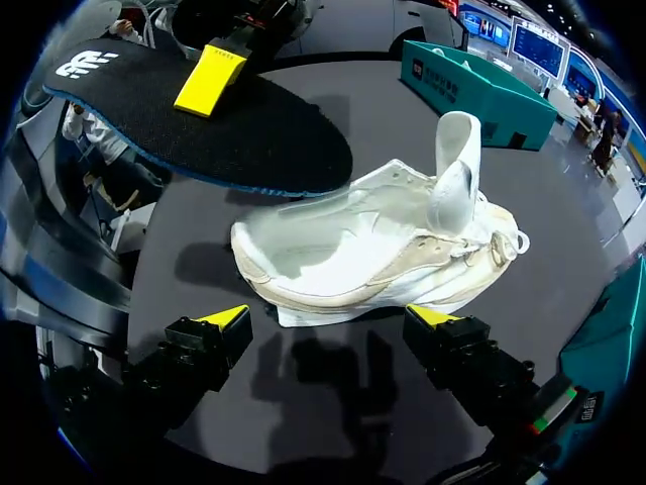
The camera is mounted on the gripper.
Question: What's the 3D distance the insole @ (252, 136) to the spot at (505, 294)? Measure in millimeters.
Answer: 294 mm

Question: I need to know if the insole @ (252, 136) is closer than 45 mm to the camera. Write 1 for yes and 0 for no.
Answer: 0

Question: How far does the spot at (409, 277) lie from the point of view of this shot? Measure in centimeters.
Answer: 12.8 cm

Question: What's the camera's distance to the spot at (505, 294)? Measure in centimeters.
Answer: 18.3 cm

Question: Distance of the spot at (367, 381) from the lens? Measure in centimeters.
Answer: 16.3 cm

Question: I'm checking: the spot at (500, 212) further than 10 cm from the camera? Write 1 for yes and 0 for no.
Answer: 1

